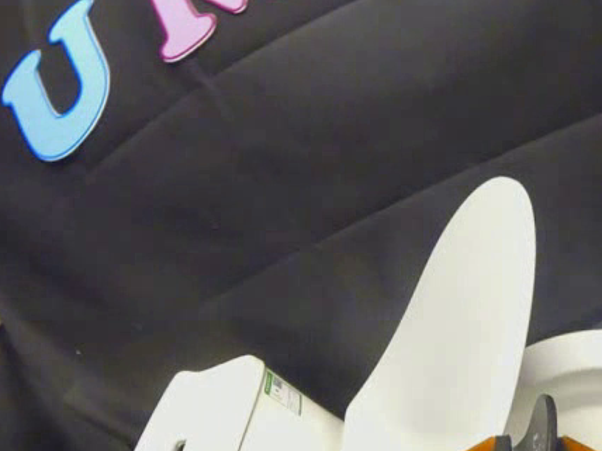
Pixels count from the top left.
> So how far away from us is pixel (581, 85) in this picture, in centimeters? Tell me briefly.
The distance from the camera to pixel (581, 85) is 69.2 cm.
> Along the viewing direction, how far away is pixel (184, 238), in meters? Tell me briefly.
In this image, the depth of pixel (184, 238) is roughly 0.979 m.
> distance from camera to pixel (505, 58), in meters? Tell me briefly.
Pixel (505, 58) sits 0.704 m from the camera.
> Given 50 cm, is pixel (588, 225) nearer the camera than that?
no
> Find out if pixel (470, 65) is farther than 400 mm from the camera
yes
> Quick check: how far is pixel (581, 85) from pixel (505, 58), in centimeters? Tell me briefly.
The distance of pixel (581, 85) from pixel (505, 58) is about 16.3 cm.
